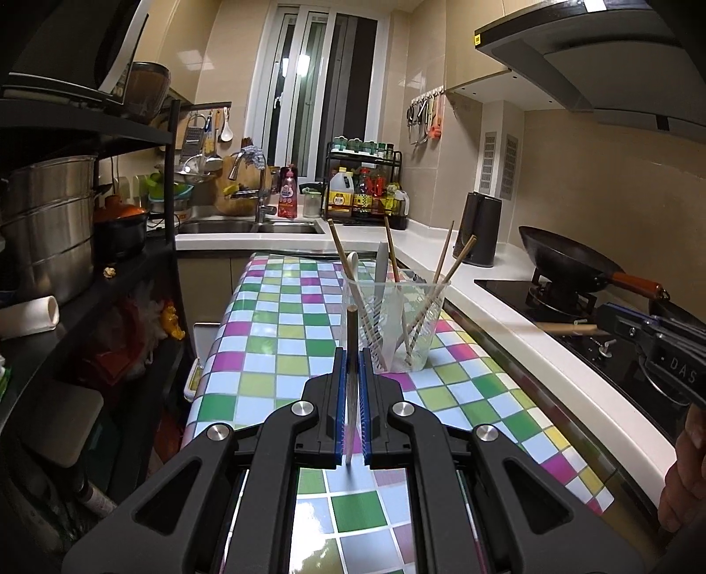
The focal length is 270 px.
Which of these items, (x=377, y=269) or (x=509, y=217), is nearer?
(x=377, y=269)

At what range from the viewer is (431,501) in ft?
0.144

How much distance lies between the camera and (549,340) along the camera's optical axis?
425 mm

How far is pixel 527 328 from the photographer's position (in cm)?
46.5

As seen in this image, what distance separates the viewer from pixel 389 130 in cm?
138.9

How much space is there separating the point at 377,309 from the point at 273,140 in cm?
142.1

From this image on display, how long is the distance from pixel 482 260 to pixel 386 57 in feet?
4.579

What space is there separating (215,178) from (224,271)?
627mm

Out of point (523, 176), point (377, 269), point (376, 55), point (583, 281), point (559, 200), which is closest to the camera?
point (377, 269)

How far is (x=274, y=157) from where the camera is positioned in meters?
1.395

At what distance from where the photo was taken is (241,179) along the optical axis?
1107mm

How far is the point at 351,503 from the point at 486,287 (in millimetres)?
615

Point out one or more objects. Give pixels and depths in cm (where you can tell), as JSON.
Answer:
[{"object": "single wooden chopstick", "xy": [352, 334], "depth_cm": 12.3}, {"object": "clear plastic cup", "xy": [395, 320]}, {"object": "checkered tablecloth", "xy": [273, 334], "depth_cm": 46.3}]

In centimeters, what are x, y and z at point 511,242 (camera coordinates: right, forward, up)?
(73.4, 110.4, 20.8)

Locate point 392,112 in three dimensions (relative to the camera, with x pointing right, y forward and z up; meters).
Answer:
(0.226, 1.345, 1.025)

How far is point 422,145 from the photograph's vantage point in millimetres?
1162

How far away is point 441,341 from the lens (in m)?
0.497

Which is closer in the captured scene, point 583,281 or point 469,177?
point 583,281
